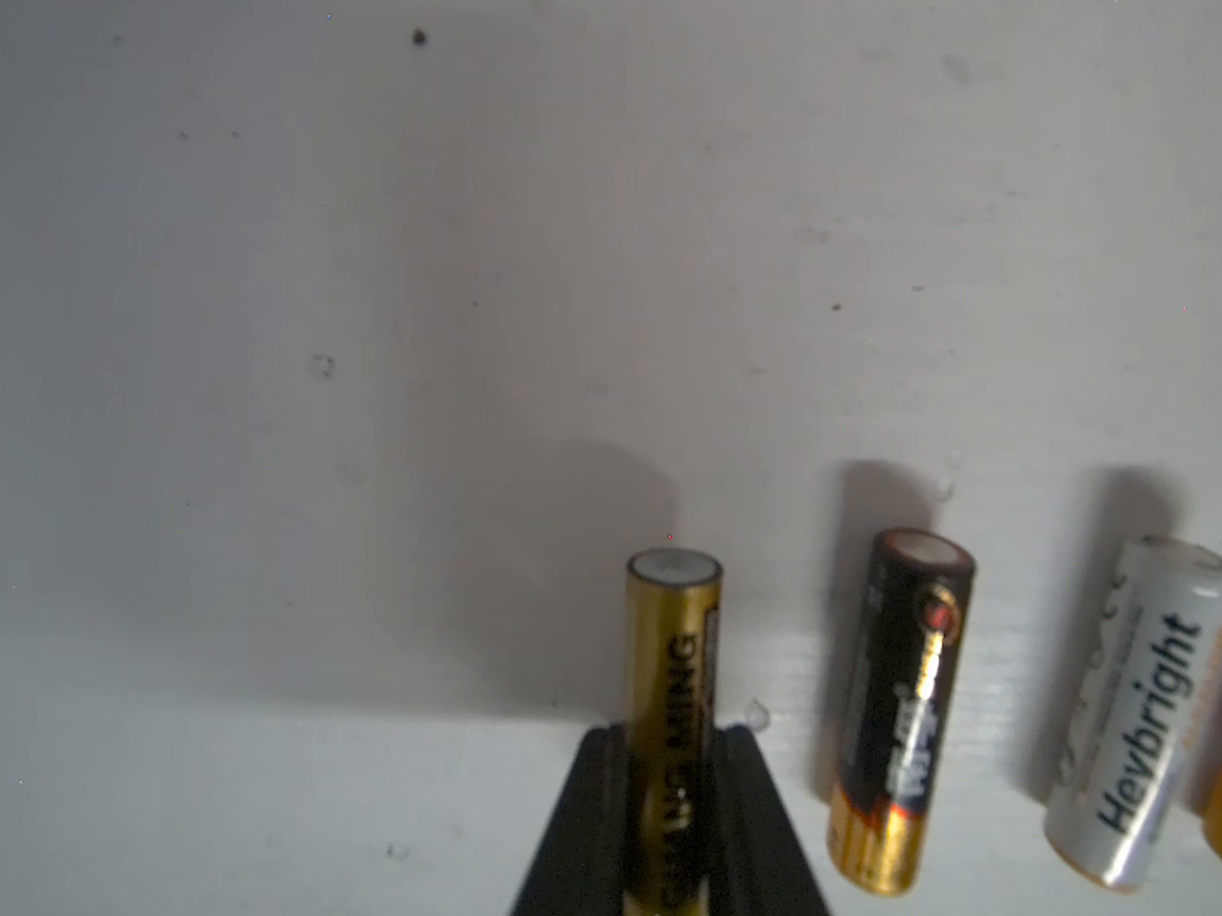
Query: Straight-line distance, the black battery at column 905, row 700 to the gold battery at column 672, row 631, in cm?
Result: Roughly 3.5cm in a straight line.
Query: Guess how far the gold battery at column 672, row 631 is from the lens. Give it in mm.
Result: 80mm.
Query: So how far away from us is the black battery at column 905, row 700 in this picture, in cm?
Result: Close to 8.9cm.
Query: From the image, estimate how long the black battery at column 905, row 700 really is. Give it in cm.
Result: Roughly 5.1cm at its longest.
